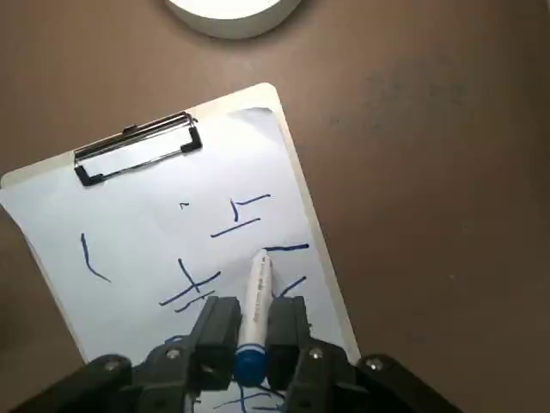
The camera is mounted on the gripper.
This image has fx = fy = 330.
Along the viewing direction, how far away is the short horizontal stroke seen at (285, 249) in metres? Just the number.
0.262
camera to the surface at (0, 127) longer than camera to the surface at (100, 379)? Write 1 for yes and 0 for no.
1
How far does the surface at (446, 288) lie from the point of view of this shot in metres? Just the number.
0.269
Check: the surface at (252, 128) nearer than 0.1m to camera? Write 1 for yes and 0 for no.
0
Guess how far the surface at (424, 348) is from the lens. Use metres. Just the number.
0.278
Is distance camera to the surface at (58, 315) smaller than 0.4m? Write 1 for yes and 0 for no.
1
